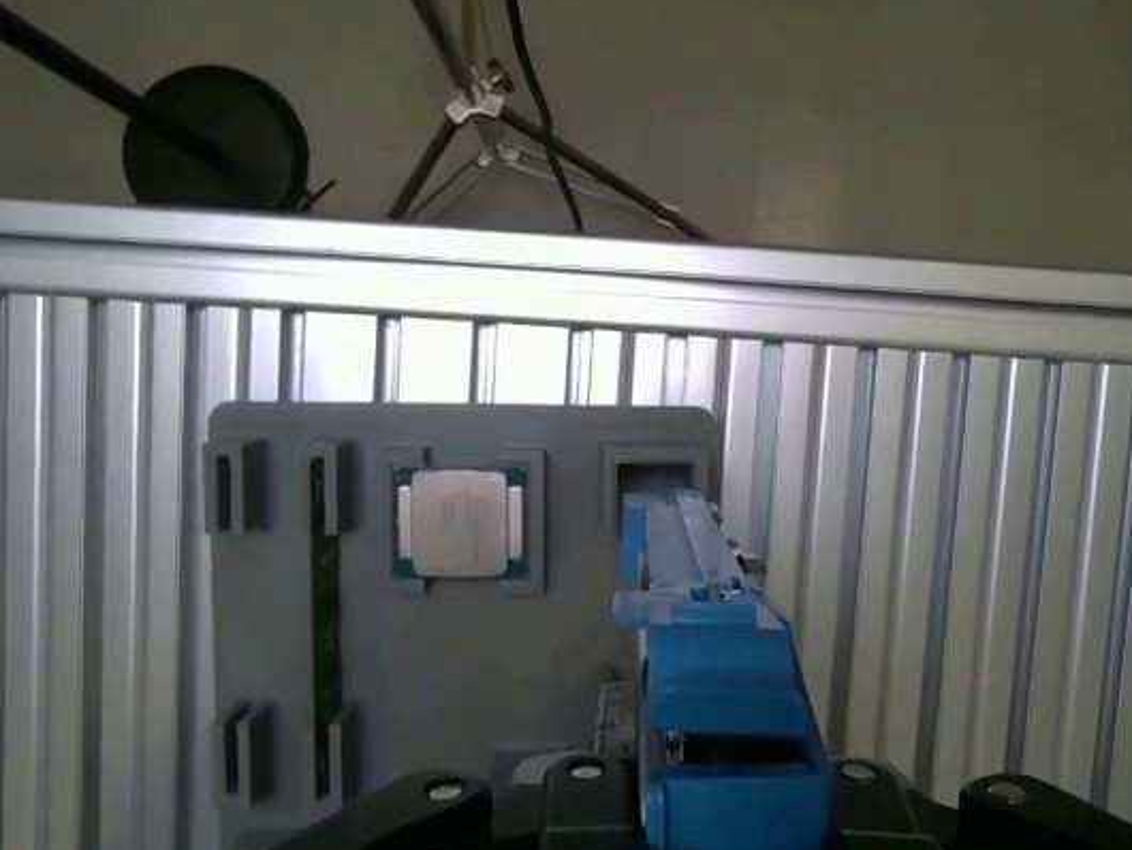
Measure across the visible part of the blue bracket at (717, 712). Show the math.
Physical size: about 2.3 cm
Endpoints: (642, 723), (807, 700)
Apparent size = sqrt((807 - 642)^2 + (723 - 700)^2) = 167 px
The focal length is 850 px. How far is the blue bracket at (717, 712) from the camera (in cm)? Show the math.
Distance from the camera = focal length * physical size / apparent size = 850 * 2.3 / 167 = 11.7 cm
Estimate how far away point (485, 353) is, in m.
0.345
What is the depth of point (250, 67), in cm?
109.1
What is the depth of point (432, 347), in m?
0.343
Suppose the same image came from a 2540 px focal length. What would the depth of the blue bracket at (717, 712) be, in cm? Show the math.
Distance from the camera = focal length * physical size / apparent size = 2540 * 2.3 / 167 = 35.0 cm
